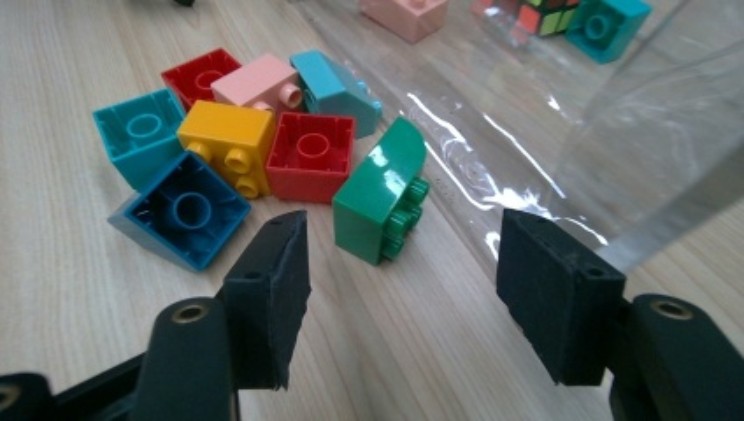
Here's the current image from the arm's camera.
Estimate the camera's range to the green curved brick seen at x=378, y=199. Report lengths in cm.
Approx. 12.8 centimetres
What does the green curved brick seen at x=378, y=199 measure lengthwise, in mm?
Approx. 52 millimetres
